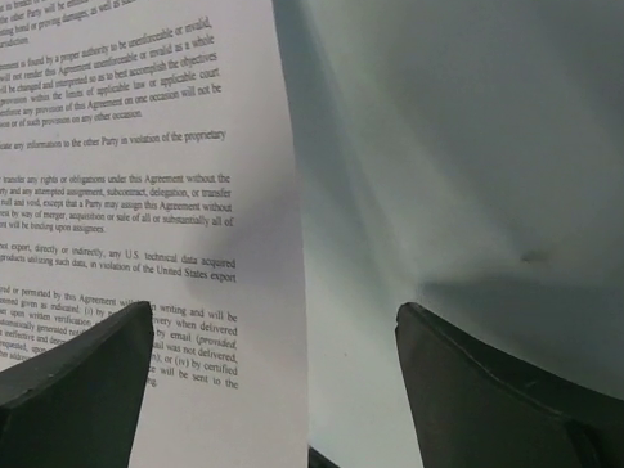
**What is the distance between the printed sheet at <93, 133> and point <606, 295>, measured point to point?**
0.152 meters.

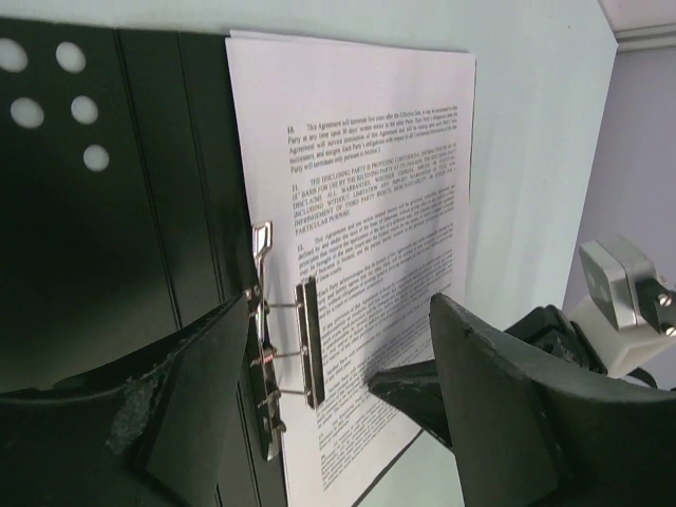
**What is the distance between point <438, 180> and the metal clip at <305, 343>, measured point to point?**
0.158 meters.

